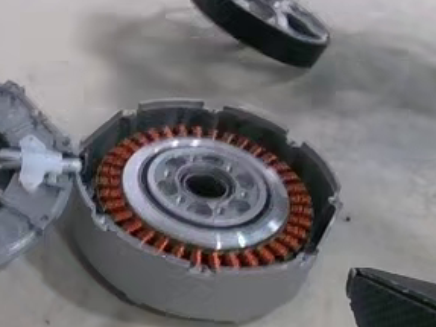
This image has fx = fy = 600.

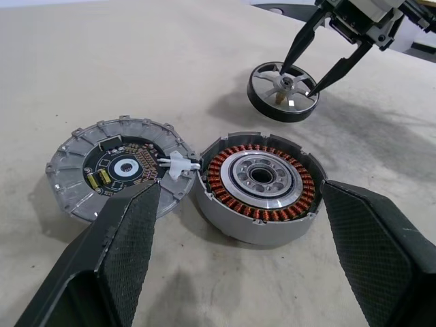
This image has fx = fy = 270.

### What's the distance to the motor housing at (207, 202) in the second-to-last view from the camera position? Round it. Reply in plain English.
8 inches from the camera.

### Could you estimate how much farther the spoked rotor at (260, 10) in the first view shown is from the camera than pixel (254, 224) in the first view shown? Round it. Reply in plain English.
That's about 4 inches.

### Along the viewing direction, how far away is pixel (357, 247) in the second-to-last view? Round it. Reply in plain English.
That's 9 inches.

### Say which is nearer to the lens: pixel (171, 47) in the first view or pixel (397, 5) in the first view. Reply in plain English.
I'd say pixel (171, 47) in the first view.

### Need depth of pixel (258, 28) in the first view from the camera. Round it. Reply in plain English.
The camera is 12 inches from pixel (258, 28) in the first view.

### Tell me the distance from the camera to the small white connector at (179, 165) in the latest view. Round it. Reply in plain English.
About 7 inches from the camera.

